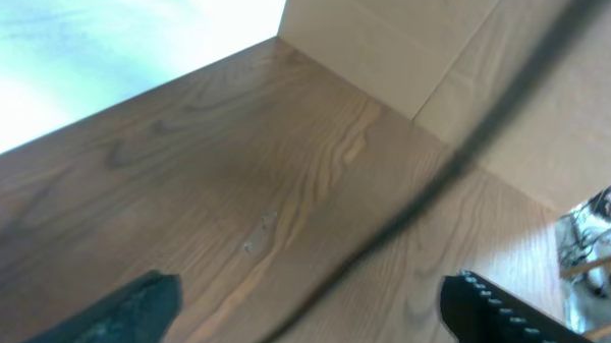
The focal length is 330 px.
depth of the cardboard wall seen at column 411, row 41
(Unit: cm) Somewhere near 70.2 cm.
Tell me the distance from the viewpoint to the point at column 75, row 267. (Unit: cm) Roughly 35.5 cm from the viewpoint.
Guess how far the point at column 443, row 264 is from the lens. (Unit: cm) It's 53.4 cm away.
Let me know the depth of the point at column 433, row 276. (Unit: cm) Its depth is about 51.1 cm.
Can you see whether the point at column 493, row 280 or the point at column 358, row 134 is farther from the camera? It's the point at column 358, row 134.
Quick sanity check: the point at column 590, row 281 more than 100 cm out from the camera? yes
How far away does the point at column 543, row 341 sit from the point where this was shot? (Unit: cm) The depth is 5.9 cm.
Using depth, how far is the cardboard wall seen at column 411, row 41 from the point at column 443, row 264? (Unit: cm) roughly 46.2 cm
